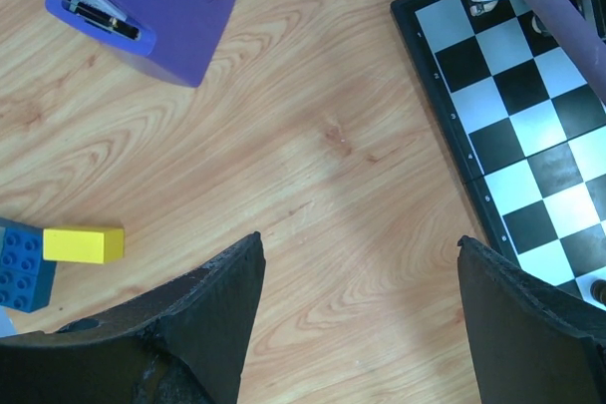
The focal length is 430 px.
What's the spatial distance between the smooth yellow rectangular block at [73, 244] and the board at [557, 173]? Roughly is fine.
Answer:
The distance is about 37 cm.
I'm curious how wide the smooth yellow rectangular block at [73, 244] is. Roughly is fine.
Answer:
Around 3 cm, I'd say.
